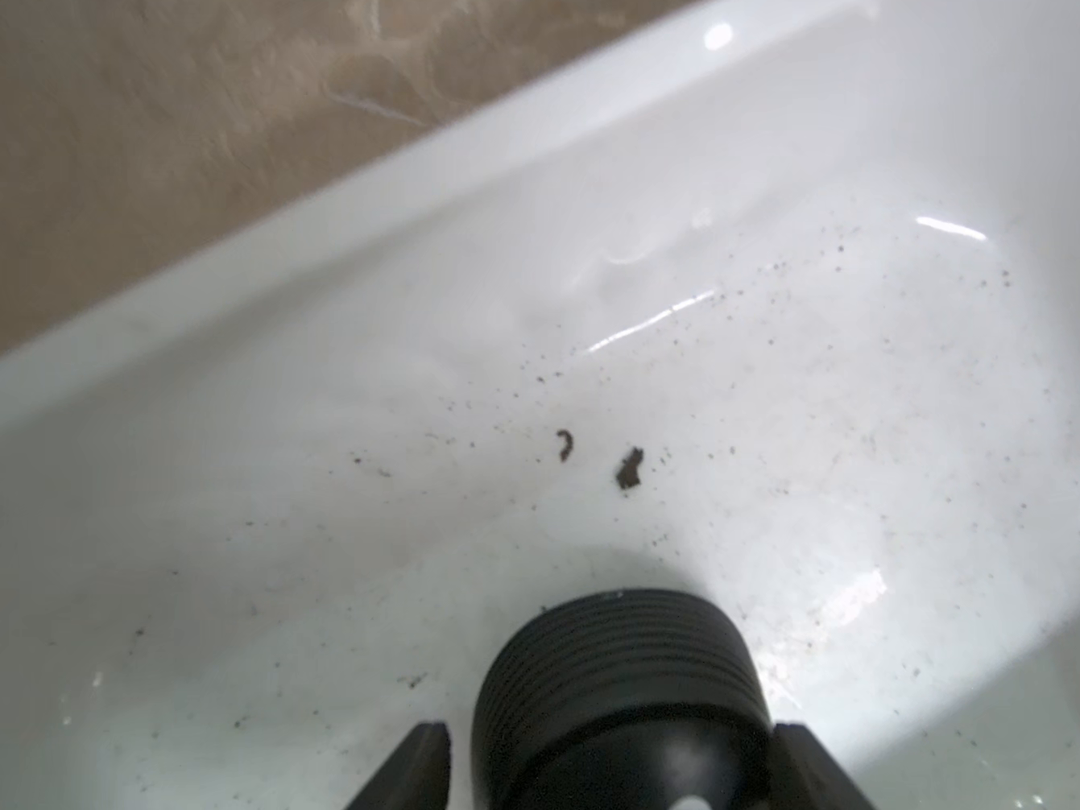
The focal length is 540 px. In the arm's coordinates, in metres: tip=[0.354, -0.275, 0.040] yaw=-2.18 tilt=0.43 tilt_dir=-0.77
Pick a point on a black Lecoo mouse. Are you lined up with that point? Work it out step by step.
Black Lecoo mouse: at (622, 662)
Going straight down, the gripper lands at: (615, 750)
Error right in the picture: about 0.001 m
Error up in the picture: about 0.018 m
Picture right, in the arm's axes = (cos(yaw), sin(yaw)) = (cos(-2.18), sin(-2.18)) = (-0.572, -0.820)
Picture up, in the arm's axes = (-sin(yaw), cos(yaw)) = (0.820, -0.572)
Move = error right * picture right + error up * picture up = 0.001 * (-0.572, -0.820) + 0.018 * (0.820, -0.572) = (0.014, -0.011) m
Goal = tip + move = (0.354, -0.275) + (0.014, -0.011) = (0.368, -0.286) m
Length of the move = sqrt(0.014^2 + (-0.011)^2) = 0.018 m
Lined up (within 0.02 m)? 0.018 < 0.02, so yes
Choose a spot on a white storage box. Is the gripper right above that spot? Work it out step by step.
White storage box: at (786, 377)
Going straight down, the gripper lands at: (615, 750)
Error right in the picture: about 0.036 m
Error up in the picture: about 0.063 m
Picture right, in the arm's axes = (cos(yaw), sin(yaw)) = (cos(-2.18), sin(-2.18)) = (-0.572, -0.820)
Picture up, in the arm's axes = (-sin(yaw), cos(yaw)) = (0.820, -0.572)
Move = error right * picture right + error up * picture up = 0.036 * (-0.572, -0.820) + 0.063 * (0.820, -0.572) = (0.031, -0.066) m
Goal = tip + move = (0.354, -0.275) + (0.031, -0.066) = (0.385, -0.341) m
Length of the move = sqrt(0.031^2 + (-0.066)^2) = 0.073 m
Lined up (within 0.02 m)? 0.073 >= 0.02, so no
